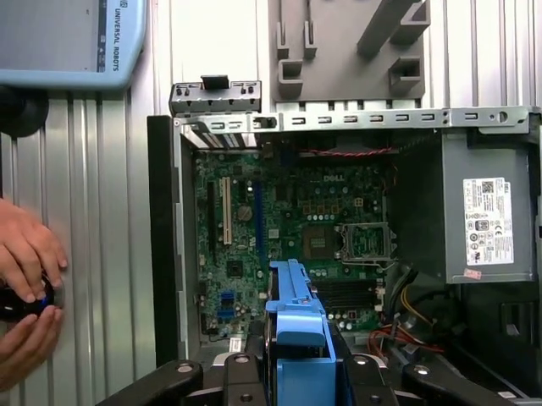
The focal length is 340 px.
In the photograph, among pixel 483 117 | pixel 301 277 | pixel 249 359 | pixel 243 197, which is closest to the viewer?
pixel 249 359

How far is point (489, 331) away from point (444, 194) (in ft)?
0.681

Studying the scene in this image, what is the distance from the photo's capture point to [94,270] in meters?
0.453

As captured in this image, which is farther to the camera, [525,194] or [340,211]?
[340,211]

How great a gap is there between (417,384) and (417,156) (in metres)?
0.289

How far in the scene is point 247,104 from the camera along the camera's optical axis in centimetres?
32.3

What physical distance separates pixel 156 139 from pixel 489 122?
0.283 meters

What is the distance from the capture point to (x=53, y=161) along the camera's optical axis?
451 millimetres

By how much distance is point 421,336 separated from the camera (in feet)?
1.445

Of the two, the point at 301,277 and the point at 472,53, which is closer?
the point at 301,277

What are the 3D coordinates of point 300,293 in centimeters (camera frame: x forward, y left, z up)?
(16.3, -1.4, -4.2)

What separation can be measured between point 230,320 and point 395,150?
29.2 centimetres

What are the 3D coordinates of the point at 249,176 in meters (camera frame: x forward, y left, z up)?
(0.436, 0.028, 0.040)

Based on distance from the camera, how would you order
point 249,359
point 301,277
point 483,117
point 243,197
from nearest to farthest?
point 249,359, point 301,277, point 483,117, point 243,197

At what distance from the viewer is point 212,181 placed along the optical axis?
0.431 meters

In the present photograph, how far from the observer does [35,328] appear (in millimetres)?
412

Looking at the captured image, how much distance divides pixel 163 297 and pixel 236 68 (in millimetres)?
319

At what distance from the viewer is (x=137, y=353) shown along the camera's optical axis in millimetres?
454

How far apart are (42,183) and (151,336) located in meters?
0.255

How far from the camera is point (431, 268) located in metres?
0.326

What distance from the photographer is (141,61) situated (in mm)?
451

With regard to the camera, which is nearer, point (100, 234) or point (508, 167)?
point (508, 167)

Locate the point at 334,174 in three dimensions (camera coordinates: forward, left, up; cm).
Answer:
(43.7, -8.2, 4.3)
